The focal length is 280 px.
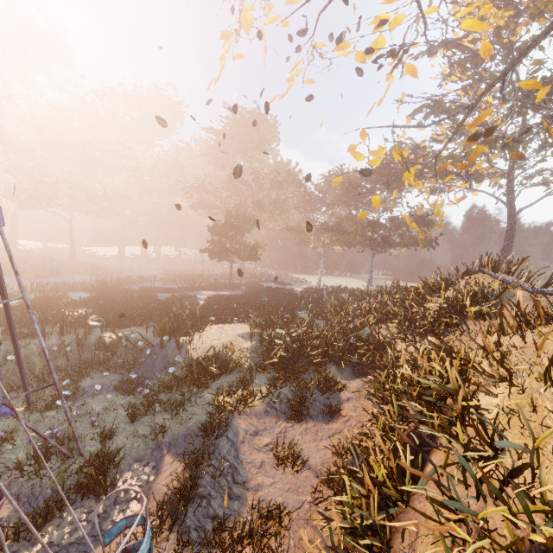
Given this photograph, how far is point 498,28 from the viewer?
24625 millimetres

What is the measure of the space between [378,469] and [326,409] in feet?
12.9

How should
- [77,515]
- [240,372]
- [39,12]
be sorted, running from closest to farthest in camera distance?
[77,515] < [240,372] < [39,12]

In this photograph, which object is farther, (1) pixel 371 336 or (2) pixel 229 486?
(1) pixel 371 336

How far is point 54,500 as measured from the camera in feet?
19.4

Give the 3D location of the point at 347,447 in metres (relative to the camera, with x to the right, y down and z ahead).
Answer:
(1.93, 4.63, 7.50)

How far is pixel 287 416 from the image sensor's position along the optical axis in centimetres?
957

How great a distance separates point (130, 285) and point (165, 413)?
26.7 metres

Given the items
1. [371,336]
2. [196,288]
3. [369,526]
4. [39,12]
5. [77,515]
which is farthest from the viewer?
[39,12]

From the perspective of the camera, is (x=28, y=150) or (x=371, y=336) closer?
(x=371, y=336)

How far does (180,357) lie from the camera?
11.7 metres

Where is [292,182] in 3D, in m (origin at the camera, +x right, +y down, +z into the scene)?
(2.63, -15.40, 45.41)

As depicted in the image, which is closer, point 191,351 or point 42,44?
point 191,351

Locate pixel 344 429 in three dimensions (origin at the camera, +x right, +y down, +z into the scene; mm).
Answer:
(2189, 4921, 8922)

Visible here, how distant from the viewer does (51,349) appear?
12.6 metres

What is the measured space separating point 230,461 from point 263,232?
2666 inches

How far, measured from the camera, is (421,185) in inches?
612

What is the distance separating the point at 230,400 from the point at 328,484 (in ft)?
12.0

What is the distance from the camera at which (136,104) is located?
48594 mm

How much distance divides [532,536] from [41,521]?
8047 mm

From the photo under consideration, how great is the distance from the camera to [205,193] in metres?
41.4

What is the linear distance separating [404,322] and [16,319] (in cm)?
2090

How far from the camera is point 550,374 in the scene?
206 inches
